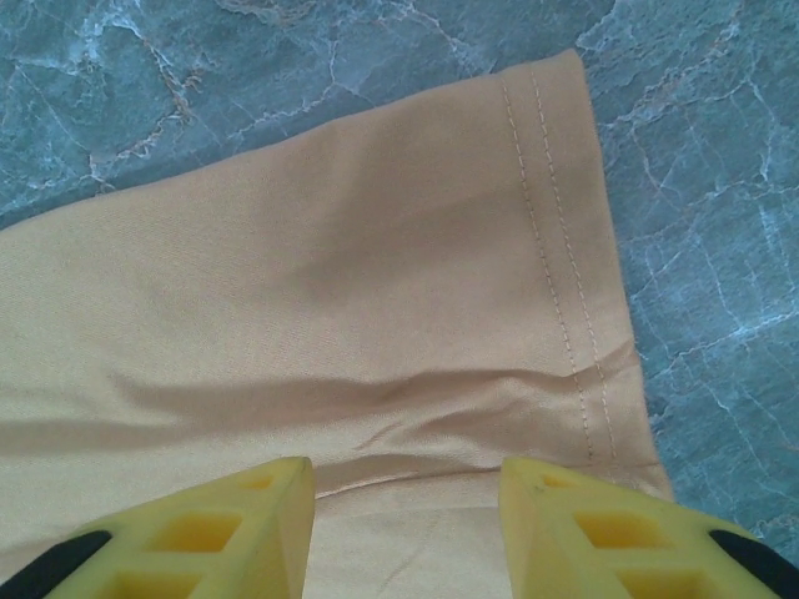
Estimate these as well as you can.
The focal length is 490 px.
1. if the hand moves 2cm straight ahead, does it still fall short of the cloth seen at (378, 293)
1) Yes 2) No
1
2. up or down in the cam view to aim at the cloth
1) down 2) up
2
3. lateral delta fingertips to the cloth
left: 0.7cm
